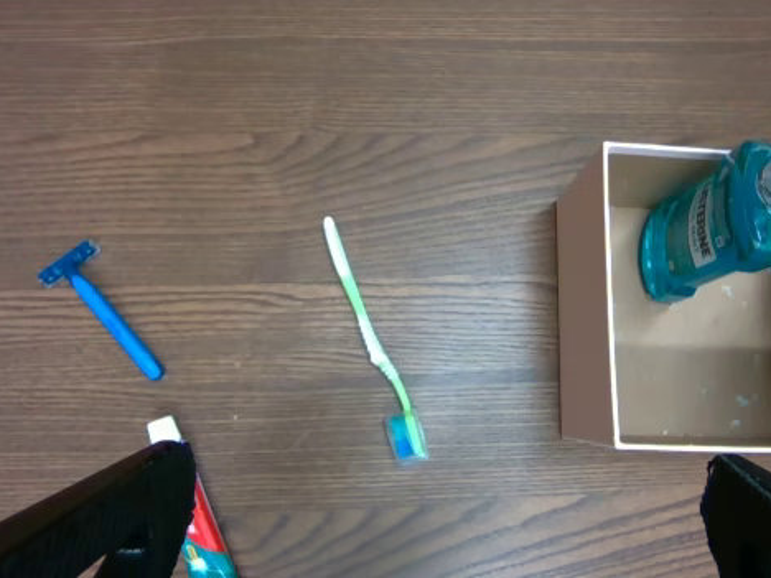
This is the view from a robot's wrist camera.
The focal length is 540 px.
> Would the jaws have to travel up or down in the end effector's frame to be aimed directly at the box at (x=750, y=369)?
Down.
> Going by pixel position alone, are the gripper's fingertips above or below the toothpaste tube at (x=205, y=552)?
Above.
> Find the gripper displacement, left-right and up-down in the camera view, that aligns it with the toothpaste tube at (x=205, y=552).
Left by 153 mm, down by 230 mm.
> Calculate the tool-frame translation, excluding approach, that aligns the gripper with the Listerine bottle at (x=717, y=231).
Right by 159 mm, down by 38 mm.
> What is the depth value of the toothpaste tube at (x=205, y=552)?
337 mm.
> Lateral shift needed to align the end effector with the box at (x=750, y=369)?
Right by 237 mm.
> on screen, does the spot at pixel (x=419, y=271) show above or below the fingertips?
Above.
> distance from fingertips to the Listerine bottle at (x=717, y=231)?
278 mm.
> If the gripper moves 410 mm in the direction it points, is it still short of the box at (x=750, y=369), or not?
No.
